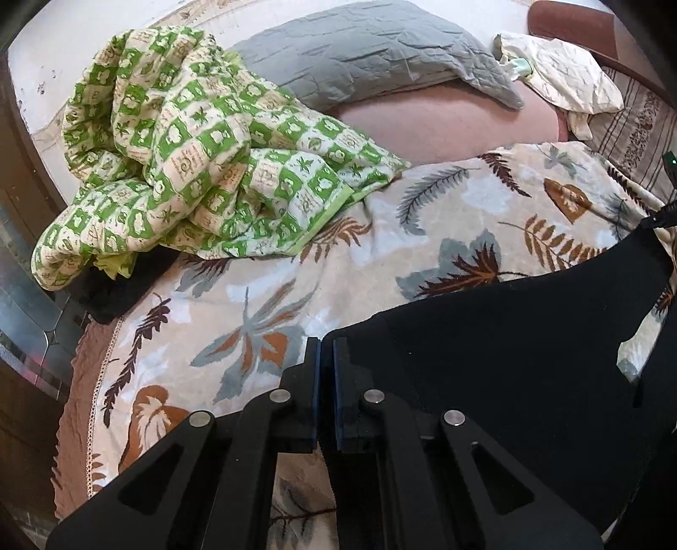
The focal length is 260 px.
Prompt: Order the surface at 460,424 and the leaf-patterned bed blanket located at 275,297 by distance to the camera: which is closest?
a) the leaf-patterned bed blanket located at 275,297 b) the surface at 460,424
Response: b) the surface at 460,424

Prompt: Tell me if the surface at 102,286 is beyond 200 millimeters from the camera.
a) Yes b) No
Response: a) Yes

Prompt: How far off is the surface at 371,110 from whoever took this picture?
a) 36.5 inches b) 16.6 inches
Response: b) 16.6 inches

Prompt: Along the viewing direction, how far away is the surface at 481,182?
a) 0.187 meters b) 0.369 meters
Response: b) 0.369 meters

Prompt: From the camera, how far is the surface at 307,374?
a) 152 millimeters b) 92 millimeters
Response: b) 92 millimeters

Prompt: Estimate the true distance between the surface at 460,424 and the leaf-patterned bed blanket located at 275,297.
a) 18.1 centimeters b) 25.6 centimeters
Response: b) 25.6 centimeters

